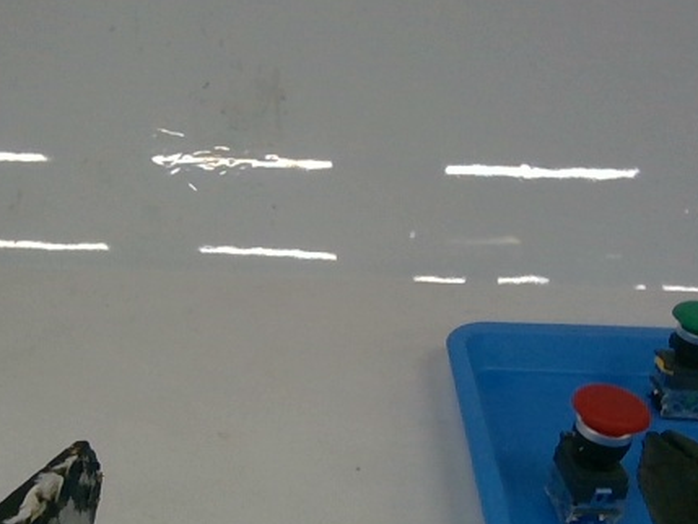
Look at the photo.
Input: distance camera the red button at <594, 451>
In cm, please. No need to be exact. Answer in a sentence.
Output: The red button at <594, 451> sits 33cm from the camera.
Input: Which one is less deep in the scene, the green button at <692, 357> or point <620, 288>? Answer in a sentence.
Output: Weighing the green button at <692, 357> against point <620, 288> for camera distance, the nearer is the green button at <692, 357>.
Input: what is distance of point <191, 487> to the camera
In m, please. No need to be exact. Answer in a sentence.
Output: From the viewpoint of this photo, point <191, 487> is 0.38m away.
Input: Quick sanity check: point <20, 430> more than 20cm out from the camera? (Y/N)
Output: Y
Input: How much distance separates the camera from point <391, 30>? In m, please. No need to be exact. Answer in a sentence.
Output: Point <391, 30> lies at roughly 0.65m from the camera.
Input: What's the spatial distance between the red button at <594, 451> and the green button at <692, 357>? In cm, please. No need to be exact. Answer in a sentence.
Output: Going straight from the red button at <594, 451> to the green button at <692, 357> covers 14cm.
